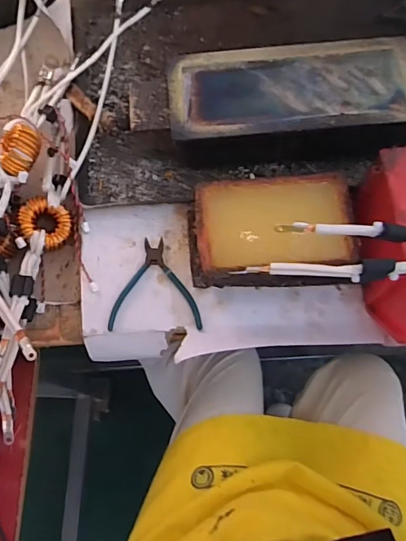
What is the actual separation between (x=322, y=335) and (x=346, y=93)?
331 mm

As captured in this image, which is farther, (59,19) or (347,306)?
(59,19)

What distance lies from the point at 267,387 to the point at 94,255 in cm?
90.0

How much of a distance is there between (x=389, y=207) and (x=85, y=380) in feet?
3.229

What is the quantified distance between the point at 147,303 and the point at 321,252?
24.6 centimetres

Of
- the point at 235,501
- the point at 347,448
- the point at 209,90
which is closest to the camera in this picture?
the point at 235,501

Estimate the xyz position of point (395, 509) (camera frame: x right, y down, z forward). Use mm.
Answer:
(238, 296, 517)

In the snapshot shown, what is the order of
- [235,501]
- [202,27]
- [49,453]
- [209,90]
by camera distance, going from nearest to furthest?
[235,501]
[209,90]
[202,27]
[49,453]

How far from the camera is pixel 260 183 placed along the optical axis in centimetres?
60.1

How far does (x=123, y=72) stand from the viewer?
73.9 centimetres

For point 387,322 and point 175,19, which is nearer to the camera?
point 387,322

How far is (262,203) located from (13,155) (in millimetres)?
350

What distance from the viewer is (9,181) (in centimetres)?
60.8

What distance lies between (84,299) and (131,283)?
7.1cm

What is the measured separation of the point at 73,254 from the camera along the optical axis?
645mm

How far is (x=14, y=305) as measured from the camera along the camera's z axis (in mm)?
561

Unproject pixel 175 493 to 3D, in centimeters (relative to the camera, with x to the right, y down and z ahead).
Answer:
(-3.5, 28.6, 53.0)

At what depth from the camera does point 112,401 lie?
1.290 m

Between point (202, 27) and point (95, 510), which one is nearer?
point (202, 27)

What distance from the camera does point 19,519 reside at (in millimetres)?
588

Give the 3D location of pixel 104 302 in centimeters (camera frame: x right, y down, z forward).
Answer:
(-13.9, 4.6, 60.6)

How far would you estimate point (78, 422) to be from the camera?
1.072 metres

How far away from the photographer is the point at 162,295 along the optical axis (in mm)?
608
